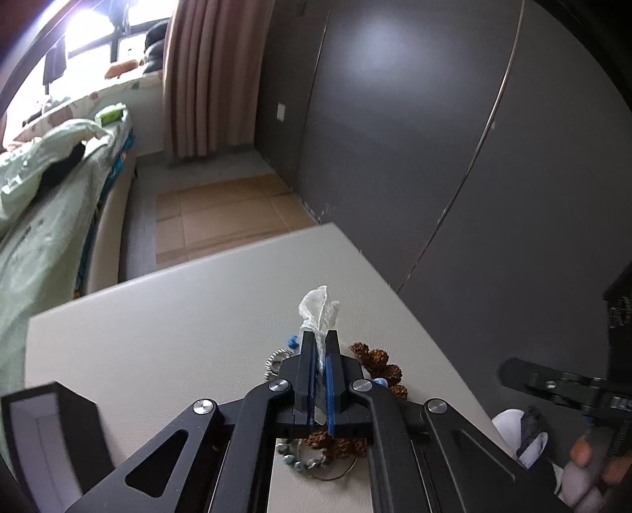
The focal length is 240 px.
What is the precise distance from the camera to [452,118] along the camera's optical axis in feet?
1.323

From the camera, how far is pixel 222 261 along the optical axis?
0.248 m

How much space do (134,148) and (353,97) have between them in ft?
4.151

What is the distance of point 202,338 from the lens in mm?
189

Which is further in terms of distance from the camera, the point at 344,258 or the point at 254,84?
the point at 254,84

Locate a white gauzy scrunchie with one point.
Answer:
[318,310]

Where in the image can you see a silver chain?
[304,464]

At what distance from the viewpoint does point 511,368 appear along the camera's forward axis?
109 millimetres

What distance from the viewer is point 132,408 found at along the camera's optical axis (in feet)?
0.429

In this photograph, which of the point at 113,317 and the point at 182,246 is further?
the point at 182,246

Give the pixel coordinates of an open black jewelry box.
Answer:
(47,442)

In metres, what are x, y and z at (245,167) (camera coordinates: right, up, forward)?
(-0.439, 0.649, 1.320)

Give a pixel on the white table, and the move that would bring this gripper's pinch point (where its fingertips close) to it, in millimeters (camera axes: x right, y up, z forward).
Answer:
(166, 316), offset (-141, -4, 63)

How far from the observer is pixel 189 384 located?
6.30 inches

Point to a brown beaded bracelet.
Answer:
(381,361)

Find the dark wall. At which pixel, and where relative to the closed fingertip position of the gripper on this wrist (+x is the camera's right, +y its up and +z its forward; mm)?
(435,118), offset (278, 405, 312)

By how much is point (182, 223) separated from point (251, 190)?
0.398m

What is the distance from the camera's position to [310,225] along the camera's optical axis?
102.9 cm

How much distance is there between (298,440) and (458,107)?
2.078 feet

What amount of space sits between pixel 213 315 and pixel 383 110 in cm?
67.6

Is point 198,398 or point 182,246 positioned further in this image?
point 182,246

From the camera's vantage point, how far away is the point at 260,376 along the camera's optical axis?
0.585 feet

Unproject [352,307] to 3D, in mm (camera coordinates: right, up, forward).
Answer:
(34, -33, 235)
